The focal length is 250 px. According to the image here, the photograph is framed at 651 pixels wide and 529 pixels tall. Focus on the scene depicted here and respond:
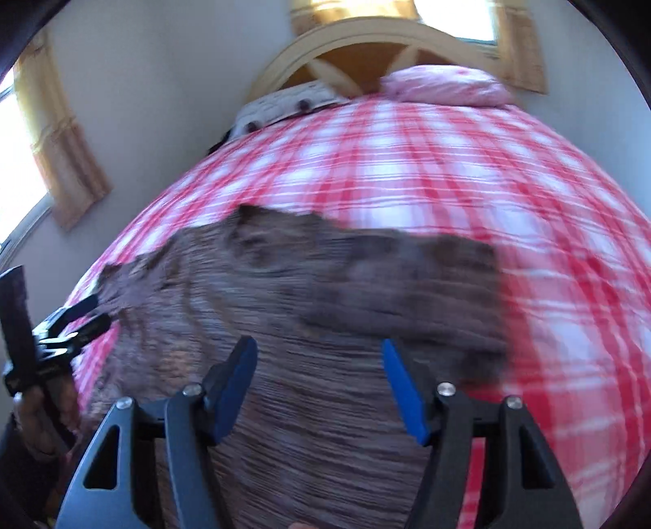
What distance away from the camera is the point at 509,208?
0.247 meters

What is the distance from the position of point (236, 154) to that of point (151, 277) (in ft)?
2.084

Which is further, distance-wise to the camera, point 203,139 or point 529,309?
point 203,139

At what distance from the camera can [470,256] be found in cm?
18.9

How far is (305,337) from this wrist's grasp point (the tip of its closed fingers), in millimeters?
63

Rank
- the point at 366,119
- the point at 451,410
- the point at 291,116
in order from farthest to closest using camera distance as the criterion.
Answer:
the point at 291,116, the point at 366,119, the point at 451,410

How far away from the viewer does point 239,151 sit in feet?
2.733

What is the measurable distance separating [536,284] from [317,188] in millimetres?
343

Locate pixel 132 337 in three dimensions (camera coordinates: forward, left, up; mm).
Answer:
(248, 241, -77)

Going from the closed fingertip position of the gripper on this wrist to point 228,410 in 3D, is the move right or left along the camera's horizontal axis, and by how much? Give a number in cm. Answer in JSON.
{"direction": "left", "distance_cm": 3.3}

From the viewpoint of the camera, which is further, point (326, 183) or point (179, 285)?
point (326, 183)

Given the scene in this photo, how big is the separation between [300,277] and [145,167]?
5.363 ft

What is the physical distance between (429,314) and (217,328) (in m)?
0.187

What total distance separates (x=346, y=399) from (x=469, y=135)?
24.95 inches

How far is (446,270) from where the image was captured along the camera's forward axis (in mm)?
188

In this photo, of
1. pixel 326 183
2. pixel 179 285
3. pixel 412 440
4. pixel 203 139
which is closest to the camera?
pixel 412 440

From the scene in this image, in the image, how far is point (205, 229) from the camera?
368 millimetres

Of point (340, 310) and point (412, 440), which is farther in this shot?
point (340, 310)

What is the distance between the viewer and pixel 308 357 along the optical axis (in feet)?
0.584

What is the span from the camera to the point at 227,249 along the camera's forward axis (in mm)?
308

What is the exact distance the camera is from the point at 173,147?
136.8cm

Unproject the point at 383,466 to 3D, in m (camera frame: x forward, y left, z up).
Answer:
(0.105, -0.034, -0.103)

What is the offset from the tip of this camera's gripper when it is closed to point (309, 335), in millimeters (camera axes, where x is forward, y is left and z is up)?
(61, 10, -8)

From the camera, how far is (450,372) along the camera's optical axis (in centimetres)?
13.5

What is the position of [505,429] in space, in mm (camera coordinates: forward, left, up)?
(49, -55, -46)

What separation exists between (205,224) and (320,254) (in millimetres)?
278

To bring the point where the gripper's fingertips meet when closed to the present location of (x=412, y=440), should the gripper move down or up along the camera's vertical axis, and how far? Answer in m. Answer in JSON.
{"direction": "down", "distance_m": 0.054}
